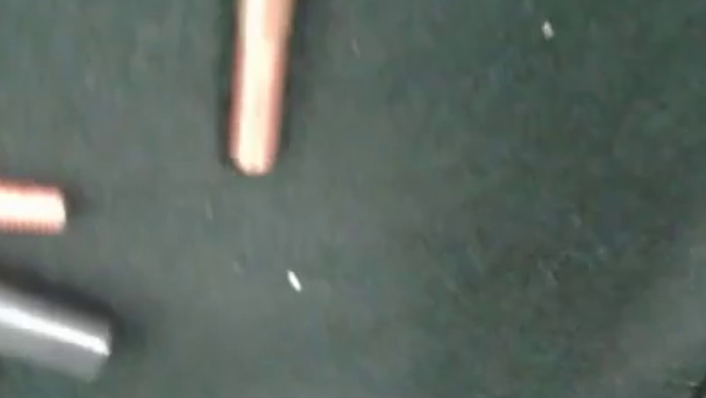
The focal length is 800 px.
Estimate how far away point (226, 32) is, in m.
0.161
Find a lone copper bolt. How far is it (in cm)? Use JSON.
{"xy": [263, 27], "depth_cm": 15.8}
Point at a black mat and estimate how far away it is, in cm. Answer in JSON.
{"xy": [517, 169], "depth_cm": 18.0}
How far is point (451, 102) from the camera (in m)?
0.170
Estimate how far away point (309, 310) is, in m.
0.198
